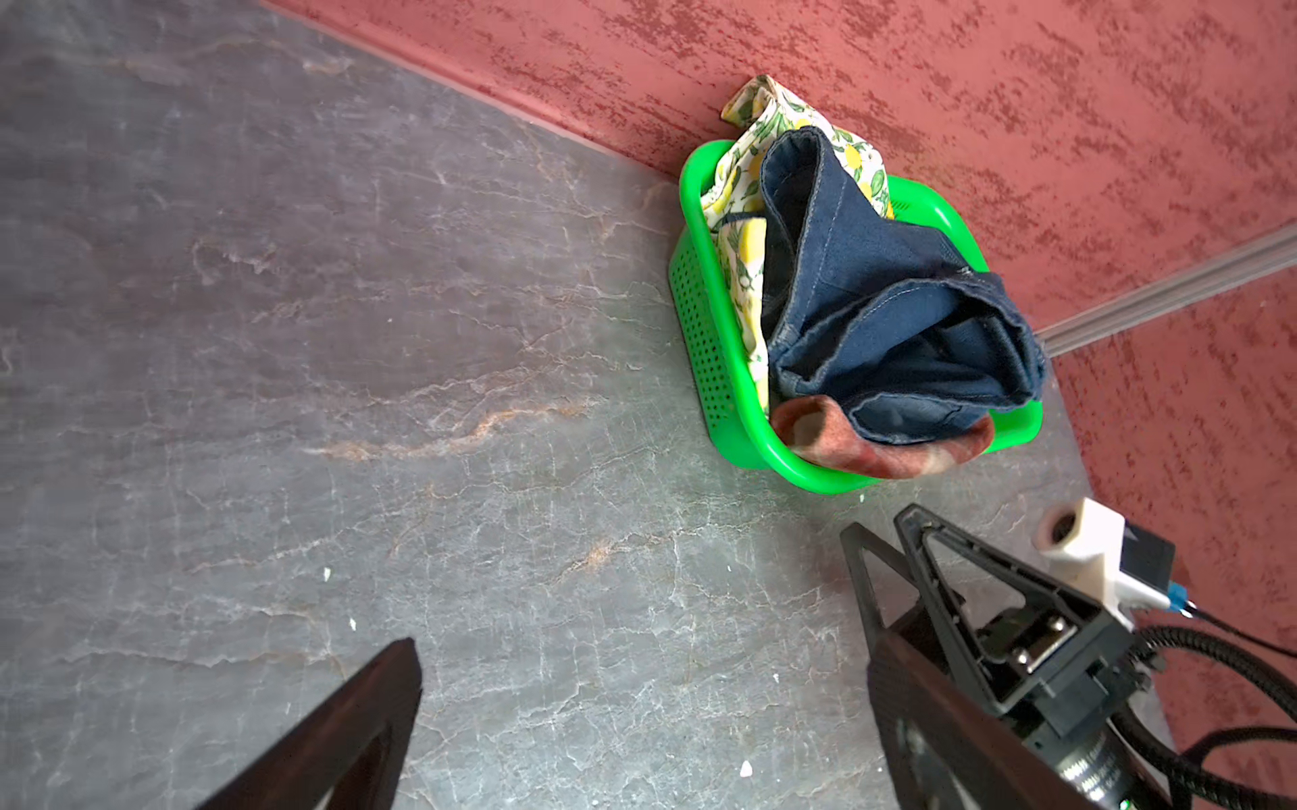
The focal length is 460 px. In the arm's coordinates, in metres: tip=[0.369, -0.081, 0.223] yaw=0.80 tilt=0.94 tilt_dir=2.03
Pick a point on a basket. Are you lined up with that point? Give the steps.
Basket: pixel (700, 335)
Where the gripper would land if lowered straight down: (489, 630)
Offset right in the image ≈ 0.137 m
Offset up in the image ≈ 0.201 m
Image right, in the arm's axes = (cos(yaw), sin(yaw)) = (cos(0.80), sin(0.80)) = (0.697, 0.717)
Image up, in the arm's axes = (-sin(yaw), cos(yaw)) = (-0.717, 0.697)
Move = offset right × image right + offset up × image up = 0.137 × (0.697, 0.717) + 0.201 × (-0.717, 0.697) = (-0.049, 0.238) m
Target = tip + move = (0.369, -0.081) + (-0.049, 0.238) = (0.320, 0.157) m
Length of the move = √((-0.049)² + 0.238²) = 0.243 m
Lined up (within 0.02 m)? 0.243 ≥ 0.02, so no
